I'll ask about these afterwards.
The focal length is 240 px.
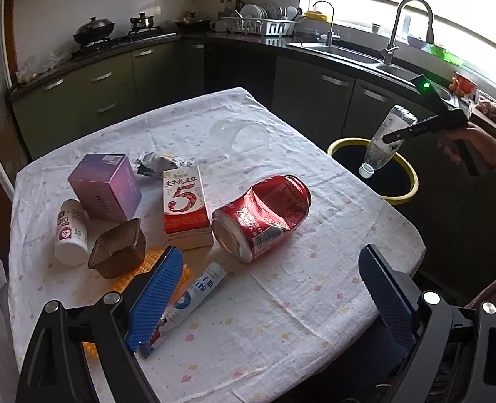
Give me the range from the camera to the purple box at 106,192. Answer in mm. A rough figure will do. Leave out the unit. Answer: 251
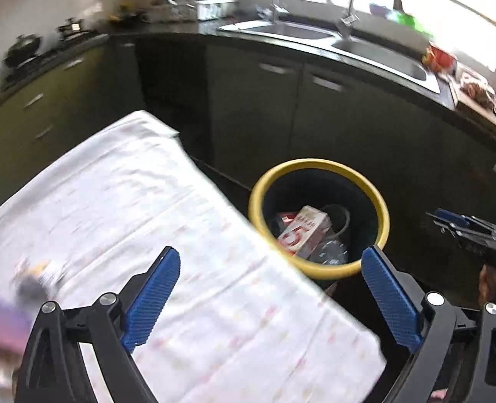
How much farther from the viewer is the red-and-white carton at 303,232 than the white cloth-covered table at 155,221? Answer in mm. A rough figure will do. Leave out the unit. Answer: 102
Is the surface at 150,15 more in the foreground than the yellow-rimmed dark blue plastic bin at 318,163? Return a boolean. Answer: false
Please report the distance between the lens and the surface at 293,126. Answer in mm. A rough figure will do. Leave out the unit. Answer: 764
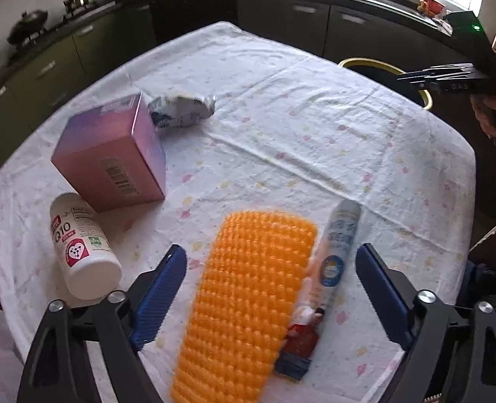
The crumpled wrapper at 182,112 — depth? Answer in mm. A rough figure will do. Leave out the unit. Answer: 236
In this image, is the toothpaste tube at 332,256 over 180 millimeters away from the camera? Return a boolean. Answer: false
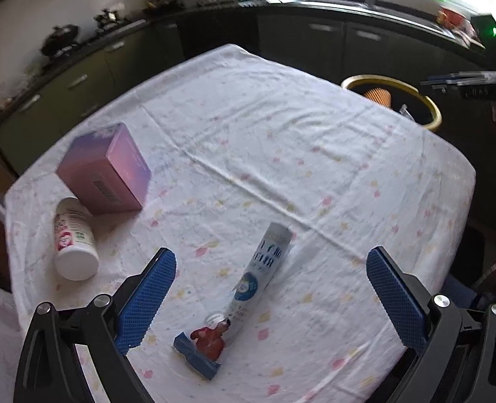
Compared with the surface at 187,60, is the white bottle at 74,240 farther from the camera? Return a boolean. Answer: false
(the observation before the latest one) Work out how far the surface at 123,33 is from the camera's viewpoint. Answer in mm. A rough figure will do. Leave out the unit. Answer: 1085
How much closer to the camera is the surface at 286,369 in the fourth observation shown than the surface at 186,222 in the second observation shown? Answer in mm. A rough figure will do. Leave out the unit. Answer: 164
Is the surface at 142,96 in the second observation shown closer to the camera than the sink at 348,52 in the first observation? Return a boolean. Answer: false
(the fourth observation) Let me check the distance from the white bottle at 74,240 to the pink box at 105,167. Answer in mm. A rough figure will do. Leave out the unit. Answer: 73
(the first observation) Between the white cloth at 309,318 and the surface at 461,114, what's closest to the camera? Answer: white cloth at 309,318
